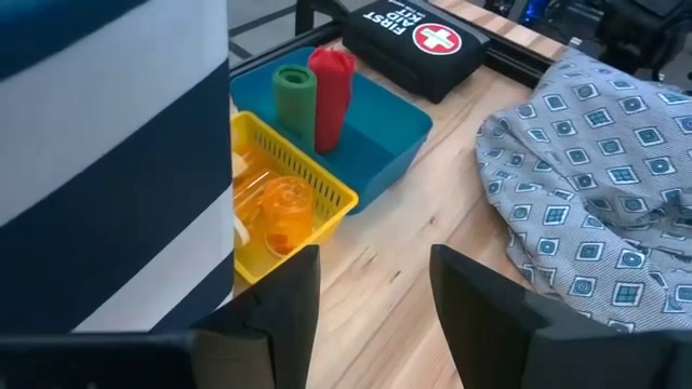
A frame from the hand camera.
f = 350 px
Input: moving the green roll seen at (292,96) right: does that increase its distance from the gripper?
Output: no
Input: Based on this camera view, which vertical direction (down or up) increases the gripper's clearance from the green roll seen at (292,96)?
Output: down
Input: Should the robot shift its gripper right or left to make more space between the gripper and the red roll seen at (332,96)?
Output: right
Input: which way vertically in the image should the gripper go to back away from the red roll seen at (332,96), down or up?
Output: down
